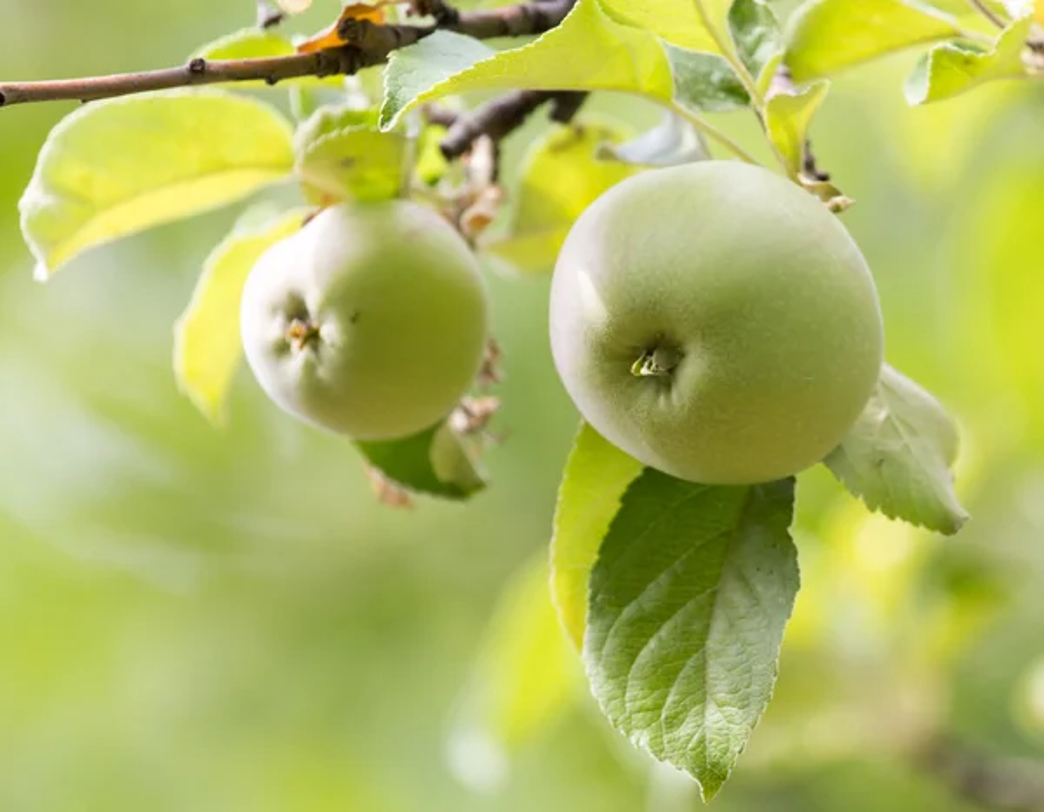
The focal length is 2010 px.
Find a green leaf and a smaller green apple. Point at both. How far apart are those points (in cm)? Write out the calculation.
Green leaf: at (691, 616), depth ~ 40.5 cm
Smaller green apple: at (368, 320), depth ~ 40.5 cm
Gap in the image plane ~ 8.8 cm
Depth gap = 40.5 - 40.5 = 0.0 cm
Straight-line distance = sqrt(gap in the image plane**2 + depth gap**2) = sqrt(8.8**2 + 0.0**2) = 8.8 cm
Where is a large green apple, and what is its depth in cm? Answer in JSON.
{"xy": [717, 322], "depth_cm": 37.0}
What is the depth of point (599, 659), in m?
0.404
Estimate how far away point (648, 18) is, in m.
0.405
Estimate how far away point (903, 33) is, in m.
0.433
